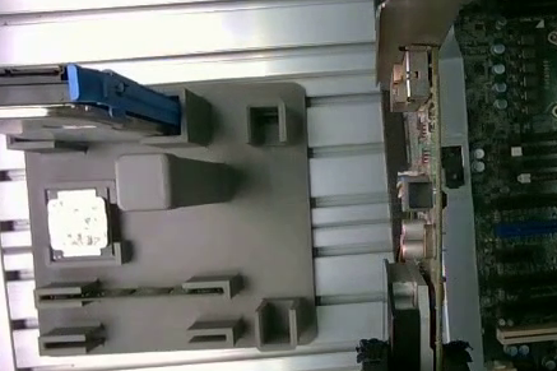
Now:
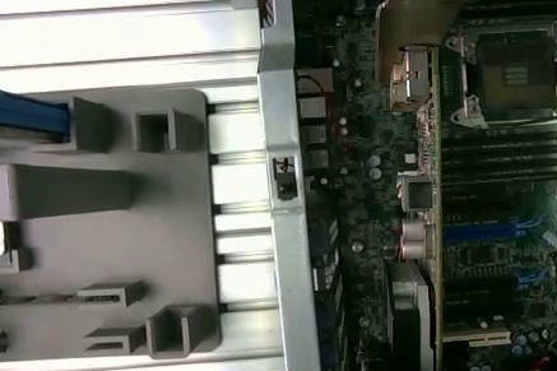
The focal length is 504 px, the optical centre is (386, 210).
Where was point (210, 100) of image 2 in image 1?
[310, 93]
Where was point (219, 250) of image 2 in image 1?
[317, 243]
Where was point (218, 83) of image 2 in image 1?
[317, 76]
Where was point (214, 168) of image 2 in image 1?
[312, 162]
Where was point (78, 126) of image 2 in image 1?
[188, 119]
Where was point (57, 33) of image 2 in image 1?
[157, 27]
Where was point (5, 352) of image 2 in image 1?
[104, 344]
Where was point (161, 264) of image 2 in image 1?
[259, 257]
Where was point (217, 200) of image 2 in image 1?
[314, 193]
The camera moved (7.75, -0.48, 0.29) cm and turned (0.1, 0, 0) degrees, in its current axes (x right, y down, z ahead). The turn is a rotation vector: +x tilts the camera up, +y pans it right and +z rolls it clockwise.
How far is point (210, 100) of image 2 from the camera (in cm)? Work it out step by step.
Match in image 1: (310, 93)
Lens distortion: small
With the camera's turn undone = (310, 93) rotated by (-0.1, 0, 0) degrees = (310, 94)
Parallax in x = 310 - 210 = 100 px
Pixels from centre = 310 - 386 = -76 px
Depth = (focal length * move right - pixels from centre * move ahead) / parallax = (504 * 7.75 - (-76) * 0.29) / 100 = (3906 - (-22.04)) / 100 = 3928.04 / 100 = 39.3 cm
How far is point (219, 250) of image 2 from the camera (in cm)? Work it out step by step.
Match in image 1: (317, 243)
Lens distortion: small
With the camera's turn undone = (317, 243) rotated by (-0.1, 0, 0) degrees = (317, 244)
Parallax in x = 317 - 219 = 98 px
Pixels from centre = 317 - 386 = -69 px
Depth = (focal length * move right - pixels from centre * move ahead) / parallax = (504 * 7.75 - (-69) * 0.29) / 98 = (3906 - (-20.01)) / 98 = 3926.01 / 98 = 40.1 cm
